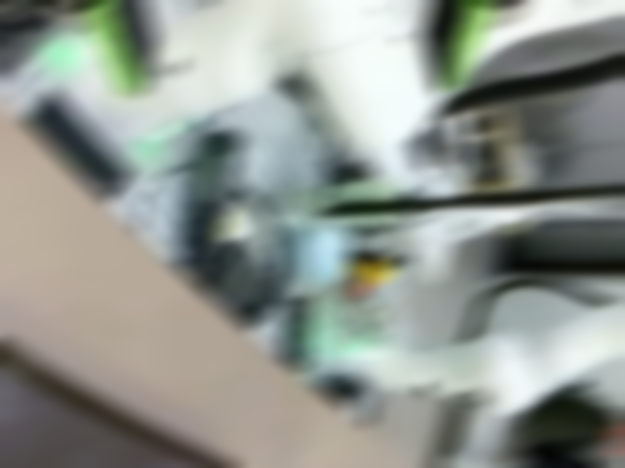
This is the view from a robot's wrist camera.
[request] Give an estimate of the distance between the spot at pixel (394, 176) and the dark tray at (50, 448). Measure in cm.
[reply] Roughly 94.4 cm in a straight line.
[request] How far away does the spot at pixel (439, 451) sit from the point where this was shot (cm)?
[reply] Close to 379.6 cm.
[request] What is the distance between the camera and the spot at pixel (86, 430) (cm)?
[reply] Around 42.9 cm.
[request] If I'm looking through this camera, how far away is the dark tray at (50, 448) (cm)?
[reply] The dark tray at (50, 448) sits about 39.4 cm away.
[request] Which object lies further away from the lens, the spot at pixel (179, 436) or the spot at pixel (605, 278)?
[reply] I think the spot at pixel (605, 278).
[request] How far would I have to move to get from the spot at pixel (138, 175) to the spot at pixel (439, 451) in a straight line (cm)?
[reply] ~384.7 cm
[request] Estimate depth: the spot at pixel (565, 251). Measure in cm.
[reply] Around 465.1 cm.
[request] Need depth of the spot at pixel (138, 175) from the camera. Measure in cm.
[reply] Depth: 65.7 cm.
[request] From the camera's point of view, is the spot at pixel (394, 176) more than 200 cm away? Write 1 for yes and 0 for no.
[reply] 0
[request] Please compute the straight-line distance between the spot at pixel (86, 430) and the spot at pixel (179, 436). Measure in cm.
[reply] They're about 12.8 cm apart.
